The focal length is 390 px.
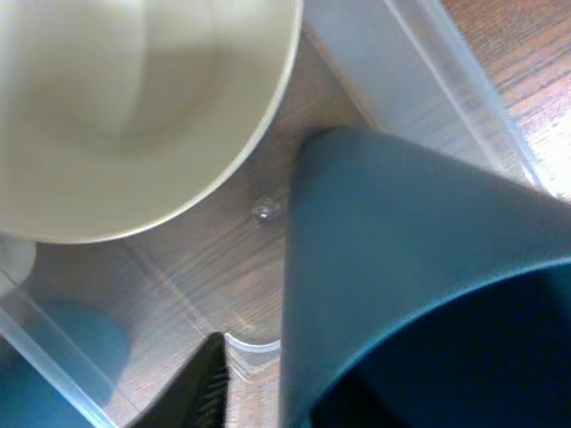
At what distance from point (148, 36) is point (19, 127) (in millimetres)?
75

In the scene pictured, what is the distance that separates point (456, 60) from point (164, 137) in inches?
6.47

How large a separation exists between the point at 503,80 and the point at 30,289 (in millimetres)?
312

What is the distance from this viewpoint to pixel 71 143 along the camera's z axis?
0.610 ft

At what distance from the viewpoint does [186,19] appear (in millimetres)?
183

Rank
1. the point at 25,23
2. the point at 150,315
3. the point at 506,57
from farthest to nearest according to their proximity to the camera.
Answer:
1. the point at 150,315
2. the point at 506,57
3. the point at 25,23

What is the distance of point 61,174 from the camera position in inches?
6.69

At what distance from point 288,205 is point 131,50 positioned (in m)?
0.12

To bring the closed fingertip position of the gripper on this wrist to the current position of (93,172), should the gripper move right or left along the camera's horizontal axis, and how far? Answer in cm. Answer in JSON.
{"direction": "left", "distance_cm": 8.5}

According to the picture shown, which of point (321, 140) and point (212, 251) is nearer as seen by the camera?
point (321, 140)

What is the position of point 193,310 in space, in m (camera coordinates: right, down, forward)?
(-0.059, 0.062, 0.245)

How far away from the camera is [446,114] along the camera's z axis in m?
0.22

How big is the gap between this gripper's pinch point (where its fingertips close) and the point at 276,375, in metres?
0.18

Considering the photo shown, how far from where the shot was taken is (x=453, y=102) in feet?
0.73

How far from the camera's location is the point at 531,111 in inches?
8.83

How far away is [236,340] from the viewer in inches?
9.82

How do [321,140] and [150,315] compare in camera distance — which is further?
[150,315]

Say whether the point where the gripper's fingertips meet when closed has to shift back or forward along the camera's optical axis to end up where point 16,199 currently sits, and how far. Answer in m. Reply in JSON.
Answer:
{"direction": "forward", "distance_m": 0.052}

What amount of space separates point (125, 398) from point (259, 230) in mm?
150

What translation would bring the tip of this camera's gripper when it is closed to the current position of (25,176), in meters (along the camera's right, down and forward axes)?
(-0.107, -0.050, 0.065)

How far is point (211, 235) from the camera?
234 millimetres

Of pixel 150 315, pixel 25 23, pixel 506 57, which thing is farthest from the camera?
pixel 150 315

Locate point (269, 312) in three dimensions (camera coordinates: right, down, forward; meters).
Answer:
(-0.011, 0.062, 0.246)

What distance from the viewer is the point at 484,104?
0.22m

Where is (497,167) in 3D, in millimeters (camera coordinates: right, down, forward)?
(124, -28, 230)

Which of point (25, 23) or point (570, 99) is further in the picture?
point (570, 99)

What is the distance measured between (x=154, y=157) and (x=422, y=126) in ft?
0.49
